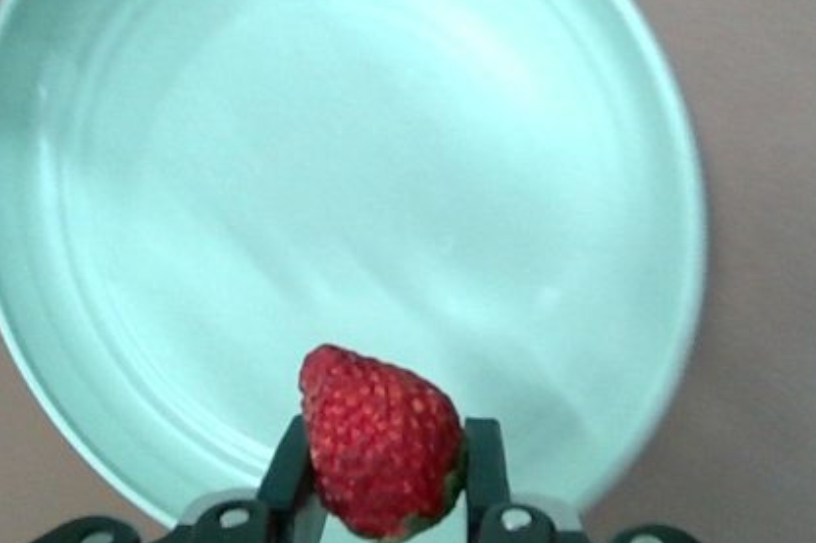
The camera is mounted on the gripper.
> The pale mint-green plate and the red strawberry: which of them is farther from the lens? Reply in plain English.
As for the pale mint-green plate and the red strawberry, the farther away is the pale mint-green plate.
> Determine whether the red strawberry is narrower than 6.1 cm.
Yep.
